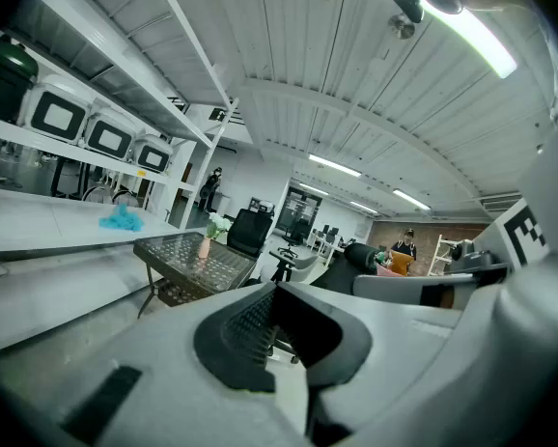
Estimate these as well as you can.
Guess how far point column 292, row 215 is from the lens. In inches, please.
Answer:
roughly 202.6 in
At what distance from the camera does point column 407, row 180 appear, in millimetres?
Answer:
roughly 2794 mm
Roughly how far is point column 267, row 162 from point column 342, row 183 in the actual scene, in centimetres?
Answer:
roughly 269.3 cm
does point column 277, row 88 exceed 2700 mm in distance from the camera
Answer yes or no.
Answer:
no
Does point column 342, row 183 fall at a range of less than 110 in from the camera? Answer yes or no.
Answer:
no
